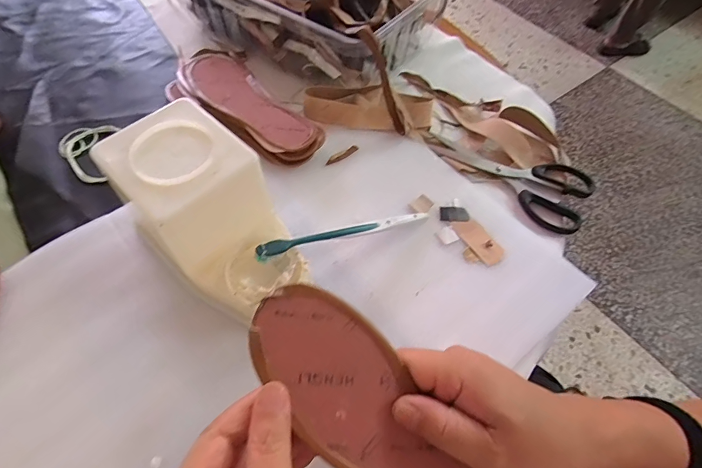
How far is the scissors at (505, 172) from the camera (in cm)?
48.6
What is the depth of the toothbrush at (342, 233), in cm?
38.7
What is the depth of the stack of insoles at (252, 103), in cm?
50.9
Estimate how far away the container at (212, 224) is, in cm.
36.0
